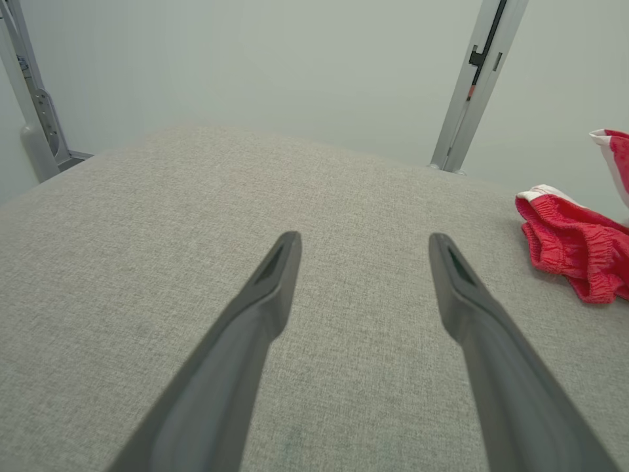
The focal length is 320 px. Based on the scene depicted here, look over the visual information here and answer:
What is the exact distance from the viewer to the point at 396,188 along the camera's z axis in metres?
0.36

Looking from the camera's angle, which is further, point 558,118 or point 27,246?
point 558,118

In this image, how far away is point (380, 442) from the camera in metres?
0.17

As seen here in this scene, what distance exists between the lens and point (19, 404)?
0.17 meters

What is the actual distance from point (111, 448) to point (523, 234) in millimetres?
360

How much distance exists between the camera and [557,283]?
0.25m

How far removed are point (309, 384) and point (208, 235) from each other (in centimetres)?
14.6

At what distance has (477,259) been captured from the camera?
0.27 m

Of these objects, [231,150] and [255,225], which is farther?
[231,150]

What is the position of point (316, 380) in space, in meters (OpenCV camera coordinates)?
(0.002, 0.083, 0.187)

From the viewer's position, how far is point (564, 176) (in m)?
0.68

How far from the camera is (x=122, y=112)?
0.84m

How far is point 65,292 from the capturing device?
0.22m

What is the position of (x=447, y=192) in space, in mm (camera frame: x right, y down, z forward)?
(159, -53, 367)

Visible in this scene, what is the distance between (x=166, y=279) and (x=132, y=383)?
0.233 ft

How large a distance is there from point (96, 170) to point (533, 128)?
2.556ft

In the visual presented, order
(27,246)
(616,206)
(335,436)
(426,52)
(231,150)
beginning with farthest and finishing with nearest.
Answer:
(616,206) → (426,52) → (231,150) → (27,246) → (335,436)

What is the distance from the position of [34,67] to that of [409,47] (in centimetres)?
90.0

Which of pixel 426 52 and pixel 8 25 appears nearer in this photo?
pixel 426 52

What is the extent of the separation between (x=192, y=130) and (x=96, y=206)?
7.54 inches

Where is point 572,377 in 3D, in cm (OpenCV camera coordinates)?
(16.8, 9.4, 18.9)

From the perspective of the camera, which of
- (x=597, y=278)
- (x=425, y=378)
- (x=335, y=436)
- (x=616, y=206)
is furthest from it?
(x=616, y=206)

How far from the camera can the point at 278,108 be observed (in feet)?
2.46
